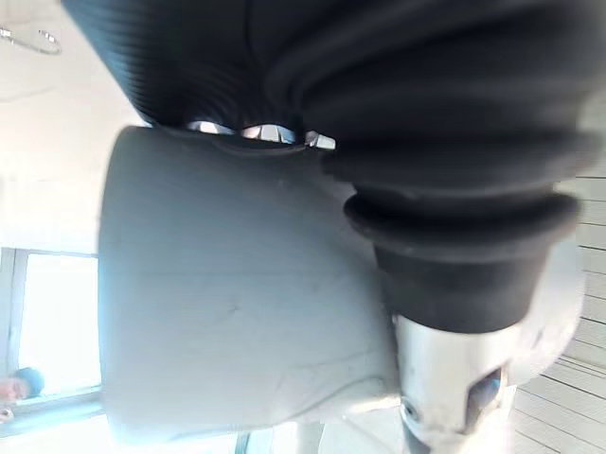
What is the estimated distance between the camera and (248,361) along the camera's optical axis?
69 millimetres

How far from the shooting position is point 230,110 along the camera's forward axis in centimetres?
8.6

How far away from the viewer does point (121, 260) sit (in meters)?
0.067

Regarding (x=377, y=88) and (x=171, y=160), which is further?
(x=171, y=160)

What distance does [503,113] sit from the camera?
0.048 metres

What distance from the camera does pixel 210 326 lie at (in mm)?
68

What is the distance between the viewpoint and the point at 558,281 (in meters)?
0.086

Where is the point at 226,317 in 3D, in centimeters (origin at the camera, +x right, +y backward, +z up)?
(-2.0, -6.9, -2.0)

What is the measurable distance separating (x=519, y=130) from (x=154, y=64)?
0.082 meters

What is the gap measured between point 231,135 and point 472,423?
0.326 ft

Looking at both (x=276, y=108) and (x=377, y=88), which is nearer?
(x=377, y=88)

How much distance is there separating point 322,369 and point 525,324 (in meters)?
0.057

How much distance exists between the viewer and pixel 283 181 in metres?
0.080

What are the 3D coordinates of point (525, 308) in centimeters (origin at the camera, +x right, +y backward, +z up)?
(4.7, -6.3, -1.6)

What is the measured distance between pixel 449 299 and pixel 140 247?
0.071 meters

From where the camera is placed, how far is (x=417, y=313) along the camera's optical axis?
0.218ft

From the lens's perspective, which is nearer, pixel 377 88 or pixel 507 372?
pixel 377 88

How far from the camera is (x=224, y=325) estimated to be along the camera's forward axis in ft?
0.226

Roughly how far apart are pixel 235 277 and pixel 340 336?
3.0 cm

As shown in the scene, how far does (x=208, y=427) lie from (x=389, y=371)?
0.153 ft

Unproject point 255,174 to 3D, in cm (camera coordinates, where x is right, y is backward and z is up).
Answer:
(-1.6, -8.0, 1.7)
